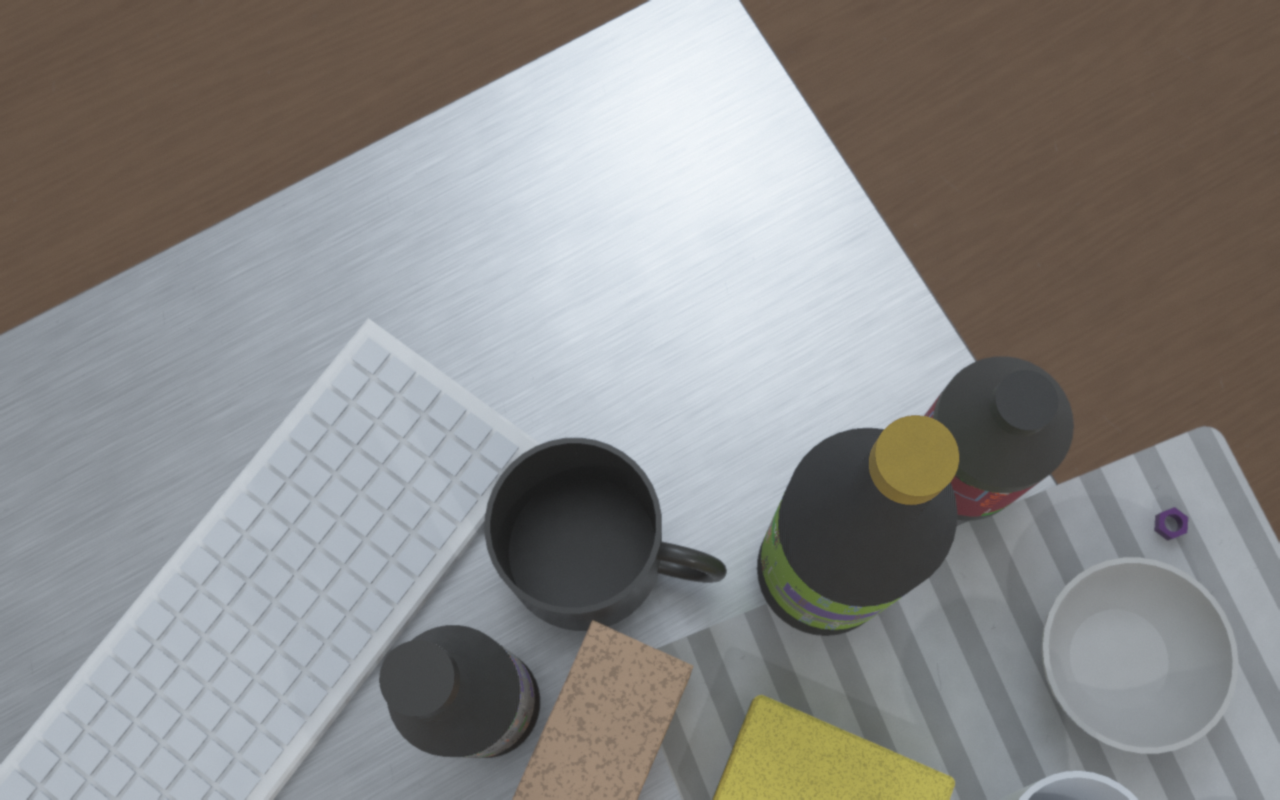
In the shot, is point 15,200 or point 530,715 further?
point 15,200

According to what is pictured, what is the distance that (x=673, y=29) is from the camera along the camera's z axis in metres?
0.882

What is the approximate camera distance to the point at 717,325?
832 millimetres

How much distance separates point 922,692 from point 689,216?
0.311 m

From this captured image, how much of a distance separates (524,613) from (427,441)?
0.113 meters

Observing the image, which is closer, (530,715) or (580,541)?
(530,715)

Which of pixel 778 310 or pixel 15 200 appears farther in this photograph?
pixel 15 200

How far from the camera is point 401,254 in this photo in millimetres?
846

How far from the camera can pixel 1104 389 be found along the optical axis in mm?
1719

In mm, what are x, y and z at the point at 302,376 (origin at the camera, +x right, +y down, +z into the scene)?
(-200, -14, 828)

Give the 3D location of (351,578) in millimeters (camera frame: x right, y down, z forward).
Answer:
(-161, 100, 780)

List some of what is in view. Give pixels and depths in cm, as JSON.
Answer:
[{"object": "bottle", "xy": [1003, 431], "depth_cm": 68.5}]

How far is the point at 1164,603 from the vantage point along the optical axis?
77.2 cm

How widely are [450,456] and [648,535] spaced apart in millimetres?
122

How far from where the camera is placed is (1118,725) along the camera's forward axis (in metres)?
0.757

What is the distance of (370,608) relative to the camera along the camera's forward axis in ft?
2.545

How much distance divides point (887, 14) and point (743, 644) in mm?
1279

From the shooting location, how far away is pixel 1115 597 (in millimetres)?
778
